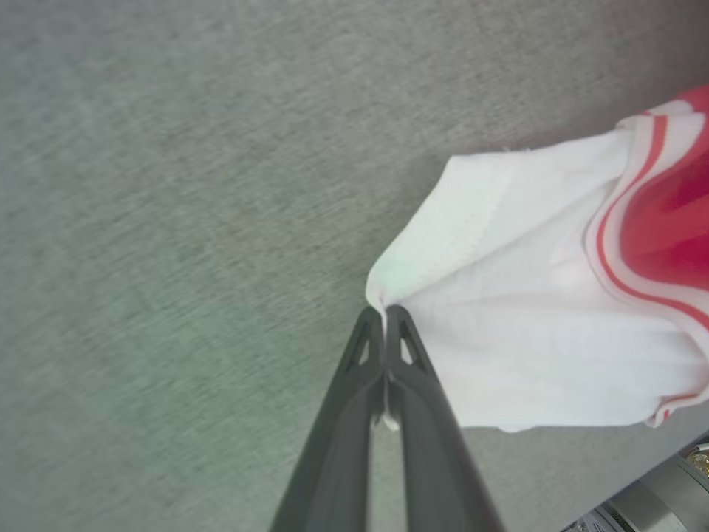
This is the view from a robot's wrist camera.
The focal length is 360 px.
<question>In this picture, how far from the camera is point (x=120, y=254)? Answer in m.</question>
<answer>0.097 m</answer>
<question>Estimate how far point (x=535, y=182) lies from point (x=298, y=89) in the physical scene. Answer in m.</question>
<answer>0.066 m</answer>
<question>What depth does the camera see point (x=441, y=353) at? Answer in m.</question>
<answer>0.106 m</answer>
<question>What's the depth to point (x=475, y=163)? Answer in m.</question>
<answer>0.093 m</answer>
<question>How far back from the lens is point (x=43, y=338)? Answer in m.</question>
<answer>0.101 m</answer>
<question>How far off is point (x=475, y=163) from point (x=120, y=254)? Answer in m.</question>
<answer>0.094 m</answer>
